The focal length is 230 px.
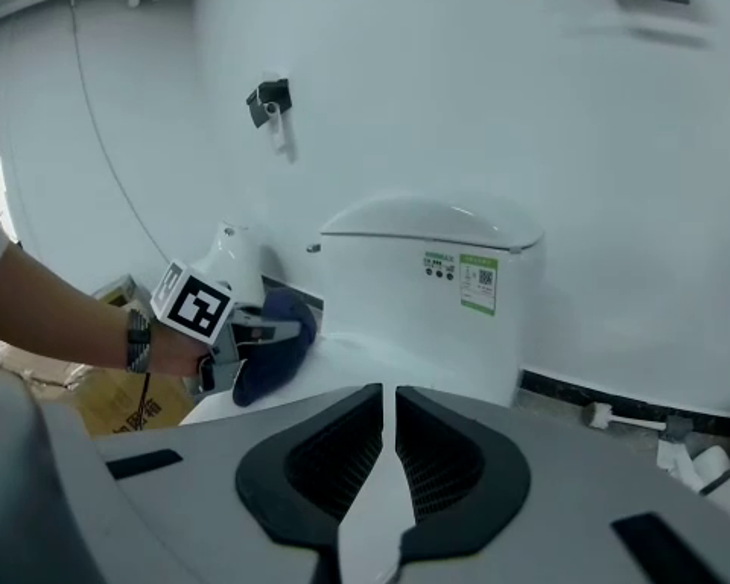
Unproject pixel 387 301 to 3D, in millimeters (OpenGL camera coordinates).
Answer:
(36, -17, -380)

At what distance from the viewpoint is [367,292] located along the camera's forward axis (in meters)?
0.41

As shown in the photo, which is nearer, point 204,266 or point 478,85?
point 478,85

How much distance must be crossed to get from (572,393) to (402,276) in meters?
0.67

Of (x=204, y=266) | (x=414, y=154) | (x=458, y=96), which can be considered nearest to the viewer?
(x=458, y=96)

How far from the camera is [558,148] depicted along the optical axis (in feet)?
0.97

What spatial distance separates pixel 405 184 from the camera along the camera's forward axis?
0.58 meters

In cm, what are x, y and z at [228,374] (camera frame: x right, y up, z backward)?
(-17.1, -10.4, -26.5)

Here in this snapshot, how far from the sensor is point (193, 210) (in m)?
1.35

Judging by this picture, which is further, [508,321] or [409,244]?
[409,244]

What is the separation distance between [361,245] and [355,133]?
1.464 feet

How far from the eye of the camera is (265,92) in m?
0.63

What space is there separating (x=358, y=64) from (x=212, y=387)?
0.78m

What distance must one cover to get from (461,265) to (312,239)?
85.4cm

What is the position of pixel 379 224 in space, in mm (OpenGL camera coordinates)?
(21, 102, -337)

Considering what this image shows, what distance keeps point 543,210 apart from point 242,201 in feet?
5.07

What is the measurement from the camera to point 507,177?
0.40 m

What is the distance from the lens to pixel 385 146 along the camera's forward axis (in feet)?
1.82

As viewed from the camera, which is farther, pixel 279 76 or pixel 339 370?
pixel 279 76

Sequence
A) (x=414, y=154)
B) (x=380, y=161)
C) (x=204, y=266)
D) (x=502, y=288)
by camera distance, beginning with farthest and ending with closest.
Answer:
(x=204, y=266)
(x=380, y=161)
(x=414, y=154)
(x=502, y=288)

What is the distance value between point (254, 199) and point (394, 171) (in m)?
0.97

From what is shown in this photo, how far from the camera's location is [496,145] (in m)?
0.38

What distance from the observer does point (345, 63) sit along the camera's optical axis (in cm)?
47.9
